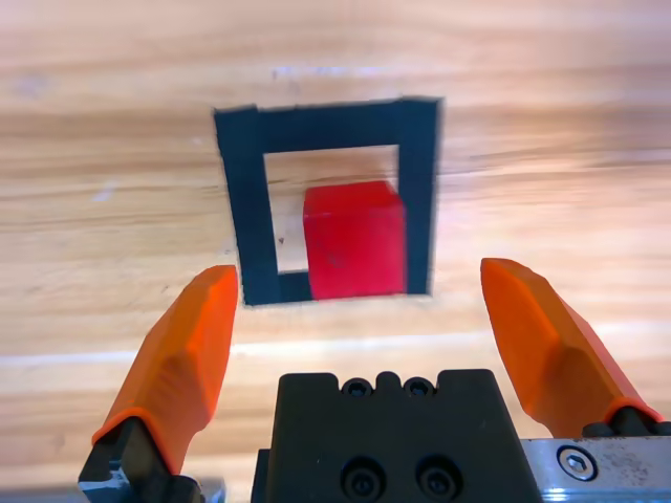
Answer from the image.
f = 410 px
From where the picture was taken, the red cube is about 169 mm away.
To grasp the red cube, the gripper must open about 39 mm.
